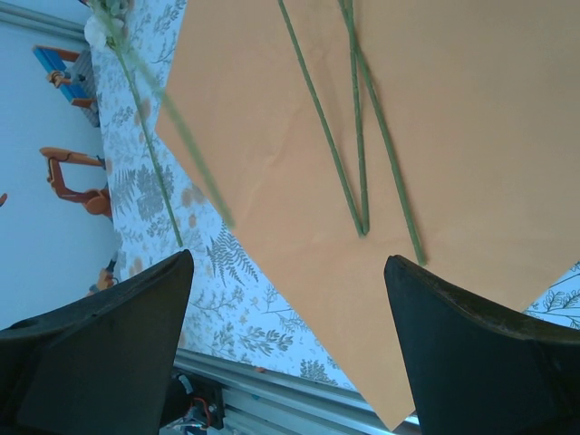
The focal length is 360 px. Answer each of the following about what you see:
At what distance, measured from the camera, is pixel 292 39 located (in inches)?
14.91

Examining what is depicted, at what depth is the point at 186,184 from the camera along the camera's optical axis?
0.557 meters

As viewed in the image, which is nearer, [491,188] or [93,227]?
[491,188]

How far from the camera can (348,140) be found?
34.4 cm

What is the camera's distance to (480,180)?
0.870ft

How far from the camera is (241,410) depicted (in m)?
0.508

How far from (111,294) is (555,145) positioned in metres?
0.270

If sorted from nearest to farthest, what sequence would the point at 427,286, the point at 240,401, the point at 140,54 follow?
the point at 427,286 < the point at 240,401 < the point at 140,54

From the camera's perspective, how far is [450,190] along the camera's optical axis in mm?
281

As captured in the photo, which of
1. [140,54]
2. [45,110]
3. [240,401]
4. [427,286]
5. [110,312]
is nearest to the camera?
[110,312]

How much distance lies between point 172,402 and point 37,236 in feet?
1.536

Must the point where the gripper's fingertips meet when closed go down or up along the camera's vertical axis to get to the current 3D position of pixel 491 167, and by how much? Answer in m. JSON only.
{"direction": "up", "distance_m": 0.055}

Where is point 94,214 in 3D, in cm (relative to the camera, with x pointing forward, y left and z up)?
(82.5, 45.9, 0.4)

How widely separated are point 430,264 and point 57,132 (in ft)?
2.765

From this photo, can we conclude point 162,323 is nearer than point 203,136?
Yes

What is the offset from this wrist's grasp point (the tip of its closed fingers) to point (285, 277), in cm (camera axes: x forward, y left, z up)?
(26.8, 0.5, -5.3)

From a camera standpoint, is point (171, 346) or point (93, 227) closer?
point (171, 346)

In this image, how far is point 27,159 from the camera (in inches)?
29.37

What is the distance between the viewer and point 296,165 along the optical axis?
39.2 cm

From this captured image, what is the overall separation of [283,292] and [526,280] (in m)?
0.251

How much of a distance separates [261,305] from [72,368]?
0.393 metres

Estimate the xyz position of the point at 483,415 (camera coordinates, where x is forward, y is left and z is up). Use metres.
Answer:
(0.075, -0.041, -0.042)

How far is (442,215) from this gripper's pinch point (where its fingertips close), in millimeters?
186

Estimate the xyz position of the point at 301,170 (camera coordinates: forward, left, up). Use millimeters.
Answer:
(389, -10, 49)

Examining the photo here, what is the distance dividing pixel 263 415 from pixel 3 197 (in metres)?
0.664

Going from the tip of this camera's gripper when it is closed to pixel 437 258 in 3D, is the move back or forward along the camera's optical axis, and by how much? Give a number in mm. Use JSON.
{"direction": "forward", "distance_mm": 143}

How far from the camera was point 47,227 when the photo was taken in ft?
2.477
